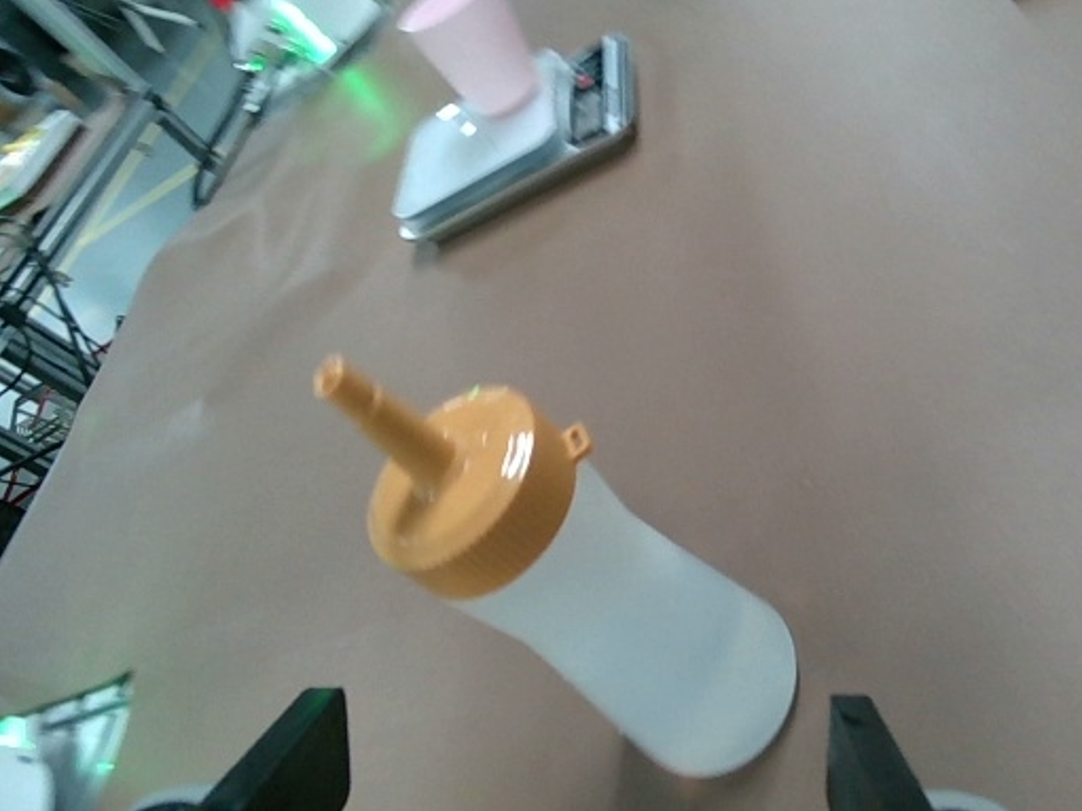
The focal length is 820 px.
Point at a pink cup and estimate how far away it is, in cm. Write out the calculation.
Position in the image: (462, 26)
Endpoints: (443, 73), (513, 12)
Apparent size = sqrt((513 - 443)**2 + (73 - 12)**2) = 93 px
Actual size ~ 6.7 cm
Depth = focal length * actual size / apparent size = 820 * 6.7 / 93 = 59.1 cm
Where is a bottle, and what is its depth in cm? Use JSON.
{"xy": [490, 509], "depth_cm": 18.7}
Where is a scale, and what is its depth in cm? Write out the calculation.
Position in the image: (471, 166)
Endpoints: (397, 195), (634, 74)
Apparent size = sqrt((634 - 397)**2 + (195 - 74)**2) = 266 px
Actual size ~ 20.3 cm
Depth = focal length * actual size / apparent size = 820 * 20.3 / 266 = 62.6 cm
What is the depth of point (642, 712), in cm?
25.3
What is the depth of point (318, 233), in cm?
77.2
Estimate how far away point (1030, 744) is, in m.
0.245
